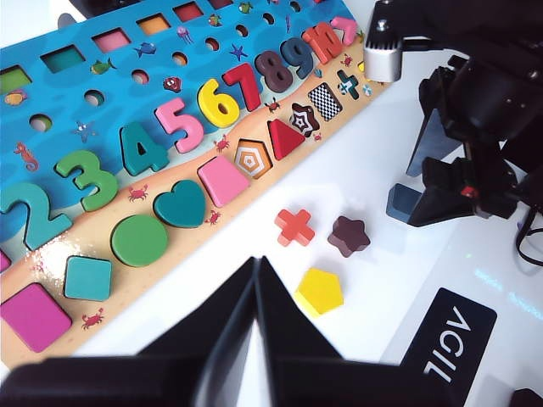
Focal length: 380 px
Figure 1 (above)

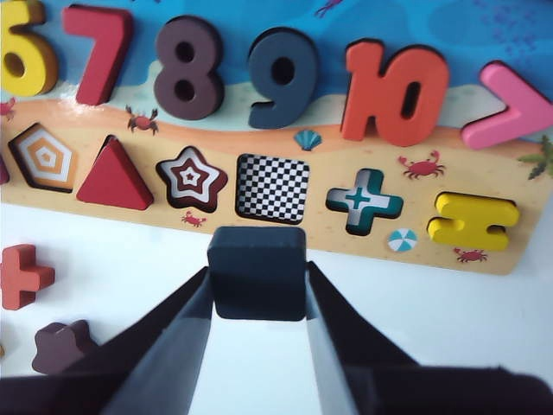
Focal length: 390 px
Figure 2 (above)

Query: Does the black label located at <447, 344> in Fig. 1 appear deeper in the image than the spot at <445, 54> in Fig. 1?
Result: No.
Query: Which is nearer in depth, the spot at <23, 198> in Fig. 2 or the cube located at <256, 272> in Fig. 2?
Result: The cube located at <256, 272> in Fig. 2.
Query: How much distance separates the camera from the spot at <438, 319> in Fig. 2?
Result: Roughly 0.209 meters.
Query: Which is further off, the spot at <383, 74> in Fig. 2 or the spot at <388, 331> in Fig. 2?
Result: The spot at <388, 331> in Fig. 2.
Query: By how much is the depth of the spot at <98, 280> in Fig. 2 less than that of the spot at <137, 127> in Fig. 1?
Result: 0.083 meters.
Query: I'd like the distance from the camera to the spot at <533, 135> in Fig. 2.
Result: Roughly 0.164 meters.
